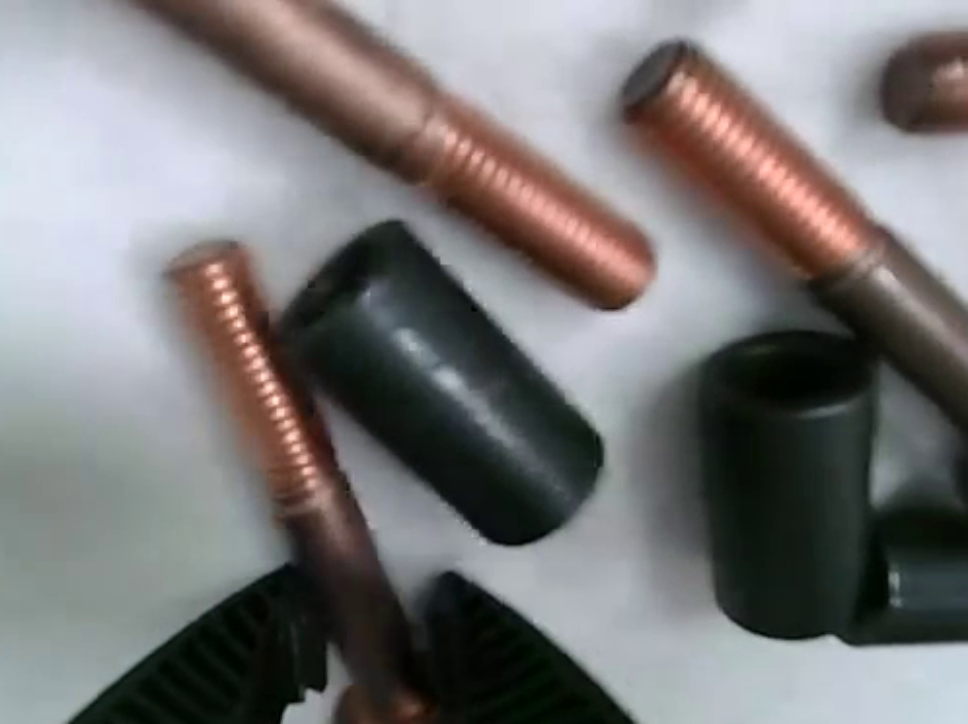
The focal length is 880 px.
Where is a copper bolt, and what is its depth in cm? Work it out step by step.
Pixel: (302, 49)
Edges: (376, 164), (433, 83)
Size in the image = sqrt((433 - 376)^2 + (164 - 83)^2) = 99 px
Actual size ≈ 1.0 cm
Depth = focal length * actual size / size in the image = 880 * 1.0 / 99 = 8.9 cm
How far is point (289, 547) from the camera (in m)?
0.13
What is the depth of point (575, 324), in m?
0.12
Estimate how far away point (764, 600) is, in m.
0.12
